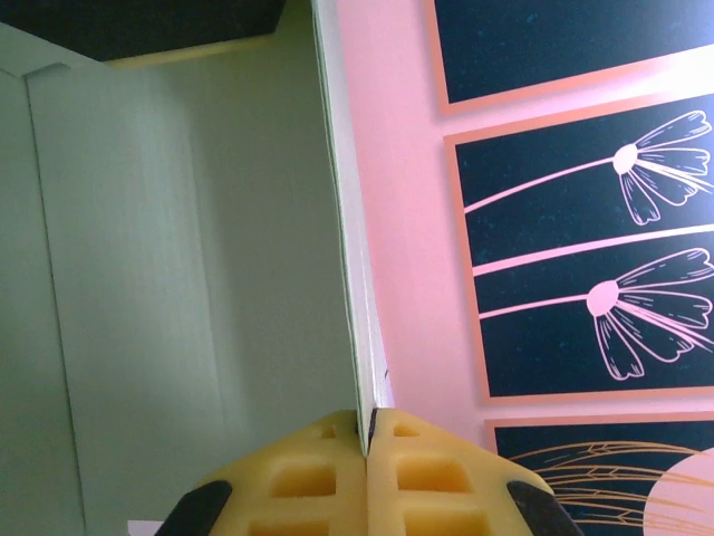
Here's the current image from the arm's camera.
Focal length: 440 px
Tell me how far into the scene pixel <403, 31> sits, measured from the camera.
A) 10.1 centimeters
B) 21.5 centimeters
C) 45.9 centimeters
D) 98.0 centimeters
C
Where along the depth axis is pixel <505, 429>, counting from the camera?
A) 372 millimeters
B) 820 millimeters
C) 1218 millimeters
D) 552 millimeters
D
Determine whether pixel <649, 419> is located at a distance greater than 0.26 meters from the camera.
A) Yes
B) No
A
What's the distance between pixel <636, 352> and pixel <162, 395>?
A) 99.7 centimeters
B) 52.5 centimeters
B
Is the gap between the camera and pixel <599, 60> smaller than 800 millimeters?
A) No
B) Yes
B
